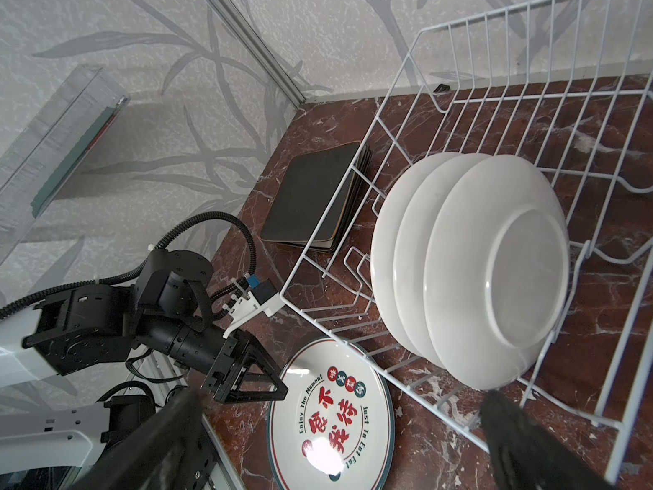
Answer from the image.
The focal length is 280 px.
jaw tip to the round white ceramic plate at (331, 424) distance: 34.2 centimeters
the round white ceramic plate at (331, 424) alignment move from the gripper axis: 0.4 centimeters to the left and 29.3 centimeters down
